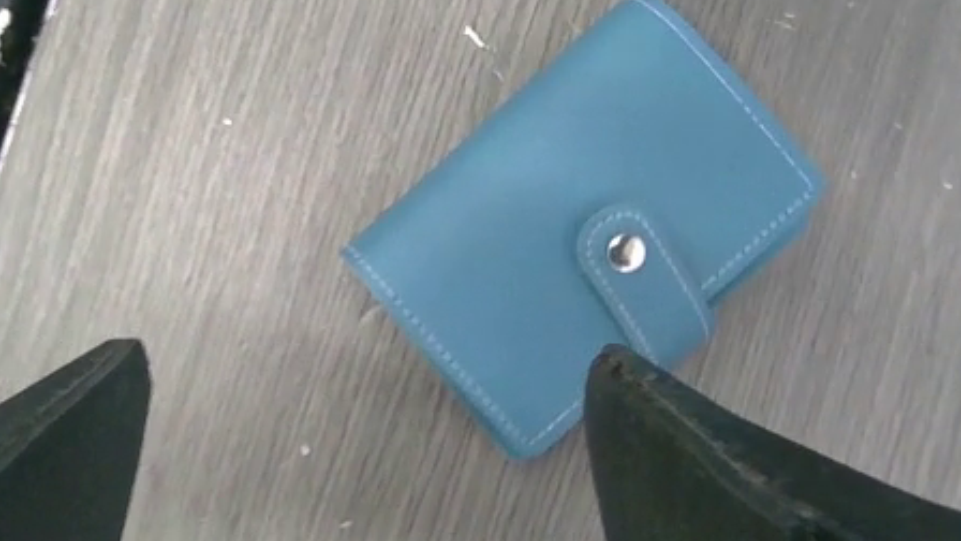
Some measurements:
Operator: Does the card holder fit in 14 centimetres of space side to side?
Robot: Yes
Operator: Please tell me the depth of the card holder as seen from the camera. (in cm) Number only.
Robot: 23.1
